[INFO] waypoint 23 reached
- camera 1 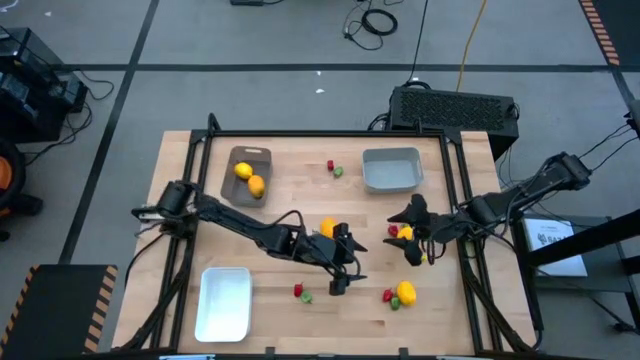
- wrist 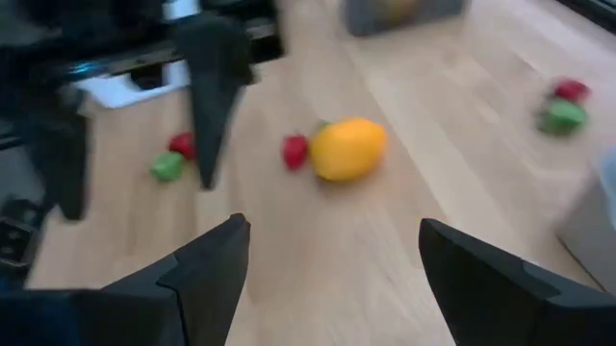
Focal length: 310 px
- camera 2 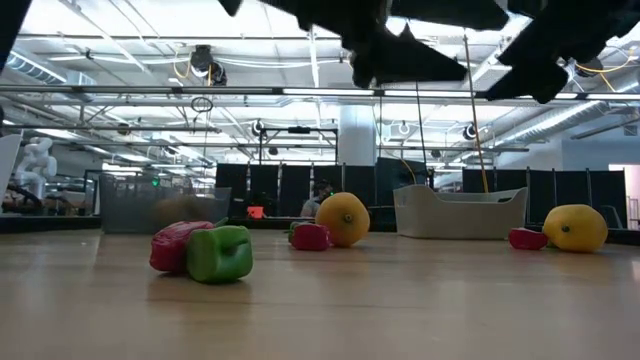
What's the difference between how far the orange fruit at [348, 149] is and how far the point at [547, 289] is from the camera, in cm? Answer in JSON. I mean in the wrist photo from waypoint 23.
{"value_cm": 22.8}
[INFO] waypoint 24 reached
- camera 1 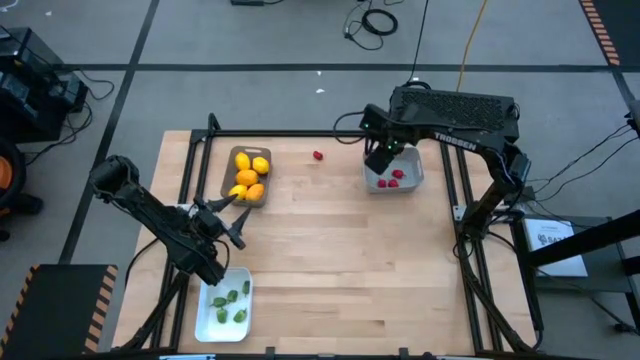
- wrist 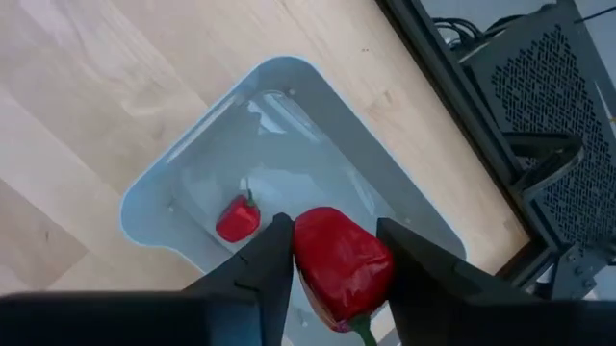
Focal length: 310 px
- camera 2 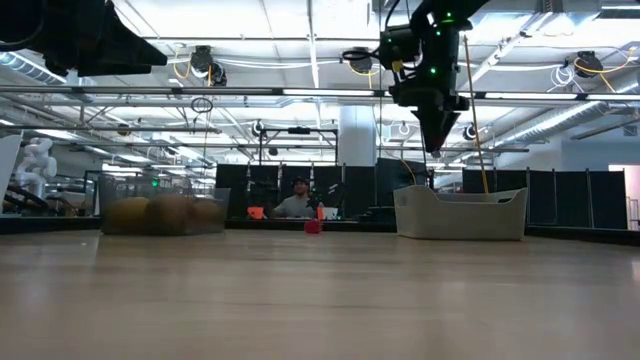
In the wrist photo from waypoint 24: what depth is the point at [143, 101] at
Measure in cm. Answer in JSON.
{"value_cm": 23.2}
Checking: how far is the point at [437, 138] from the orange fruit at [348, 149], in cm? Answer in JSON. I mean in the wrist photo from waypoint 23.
{"value_cm": 11.3}
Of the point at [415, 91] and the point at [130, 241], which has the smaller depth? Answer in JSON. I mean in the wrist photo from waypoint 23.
{"value": "point at [130, 241]"}
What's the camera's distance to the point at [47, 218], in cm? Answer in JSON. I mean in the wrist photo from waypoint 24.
{"value_cm": 22.8}
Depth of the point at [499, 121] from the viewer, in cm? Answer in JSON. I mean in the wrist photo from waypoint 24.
{"value_cm": 63.8}
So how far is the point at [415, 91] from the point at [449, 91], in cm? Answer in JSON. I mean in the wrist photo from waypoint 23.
{"value_cm": 4.0}
